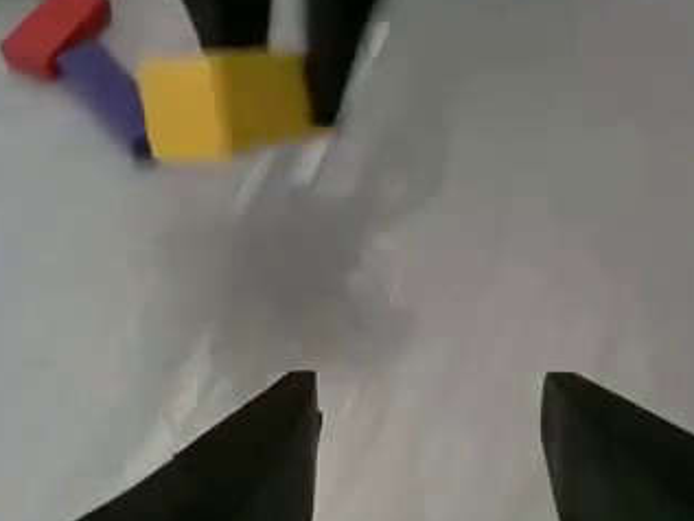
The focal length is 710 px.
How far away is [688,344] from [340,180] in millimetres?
181

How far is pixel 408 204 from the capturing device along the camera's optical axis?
35.3 centimetres

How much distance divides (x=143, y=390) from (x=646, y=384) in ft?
0.712

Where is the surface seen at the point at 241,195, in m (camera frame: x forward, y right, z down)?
(0.349, -0.052, -0.032)

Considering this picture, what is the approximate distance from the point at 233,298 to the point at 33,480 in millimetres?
109

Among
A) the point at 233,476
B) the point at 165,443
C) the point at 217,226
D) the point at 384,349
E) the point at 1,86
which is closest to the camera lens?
the point at 233,476

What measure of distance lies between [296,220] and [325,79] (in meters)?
0.117

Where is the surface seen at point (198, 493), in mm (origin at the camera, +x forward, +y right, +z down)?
(67, -14, 22)

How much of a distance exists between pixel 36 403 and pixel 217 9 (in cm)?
17.3

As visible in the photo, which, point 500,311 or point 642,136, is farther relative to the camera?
point 642,136

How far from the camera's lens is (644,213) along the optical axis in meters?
0.358

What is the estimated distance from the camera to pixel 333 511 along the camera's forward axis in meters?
0.273

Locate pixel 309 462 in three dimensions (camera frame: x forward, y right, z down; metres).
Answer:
(0.095, -0.005, 0.027)

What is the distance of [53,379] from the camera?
29.5 cm

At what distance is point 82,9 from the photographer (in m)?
0.391

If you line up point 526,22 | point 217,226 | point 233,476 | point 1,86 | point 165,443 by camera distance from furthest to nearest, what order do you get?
1. point 526,22
2. point 1,86
3. point 217,226
4. point 165,443
5. point 233,476

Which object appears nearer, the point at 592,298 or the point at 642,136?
the point at 592,298

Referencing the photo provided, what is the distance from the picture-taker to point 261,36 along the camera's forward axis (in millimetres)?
264

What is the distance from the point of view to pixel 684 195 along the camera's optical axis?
365mm

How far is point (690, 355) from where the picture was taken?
0.316 meters

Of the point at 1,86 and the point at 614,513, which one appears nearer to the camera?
the point at 614,513

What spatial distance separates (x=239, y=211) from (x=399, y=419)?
127 mm

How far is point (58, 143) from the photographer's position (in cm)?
36.0
